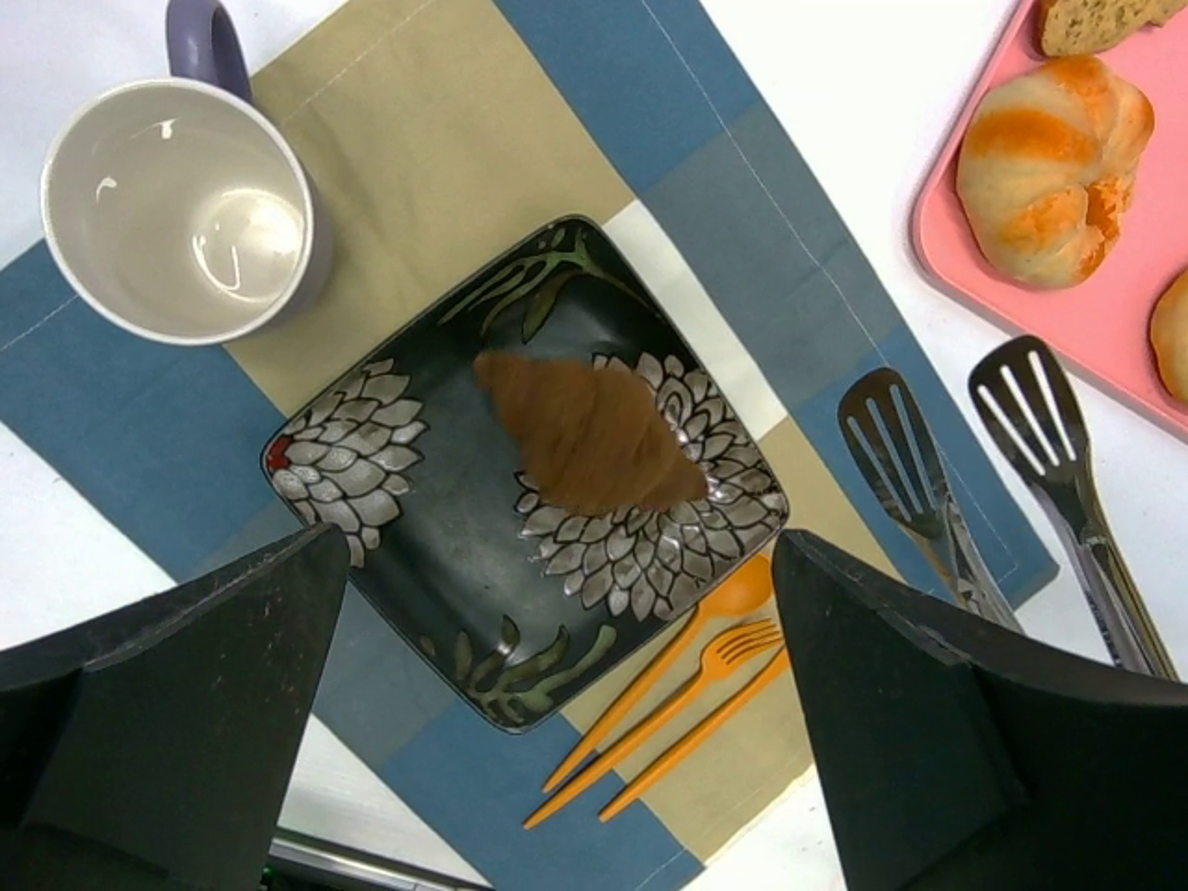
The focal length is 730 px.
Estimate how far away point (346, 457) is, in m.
0.34
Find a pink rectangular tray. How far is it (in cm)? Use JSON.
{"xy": [1096, 320], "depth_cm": 40.5}
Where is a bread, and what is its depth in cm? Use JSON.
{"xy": [1053, 143], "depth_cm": 32.9}
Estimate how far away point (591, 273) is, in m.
0.34
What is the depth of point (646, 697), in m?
0.40
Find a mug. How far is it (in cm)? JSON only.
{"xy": [182, 214], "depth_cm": 29.8}
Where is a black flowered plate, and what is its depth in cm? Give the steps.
Location: (522, 598)
Opposite edges: (373, 602), (691, 355)
Span in the image = √((691 − 373)² + (602 − 355)²) = 403 px
True span ≈ 19.2 cm
Depth = focal length × true span / span in the image = 730 × 19.2 / 403 = 34.8 cm
